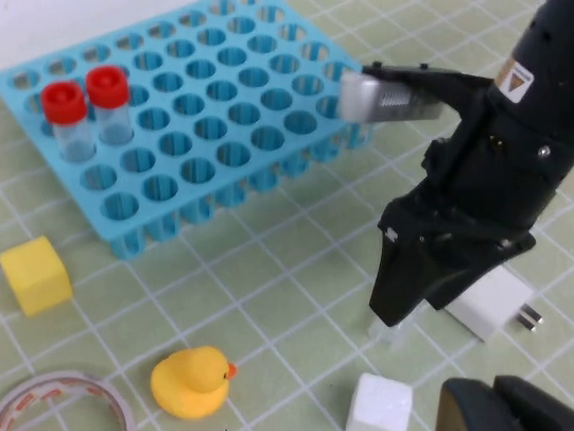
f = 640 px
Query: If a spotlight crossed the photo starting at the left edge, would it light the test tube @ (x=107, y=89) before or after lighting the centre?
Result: before
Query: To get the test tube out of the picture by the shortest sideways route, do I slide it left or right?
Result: left
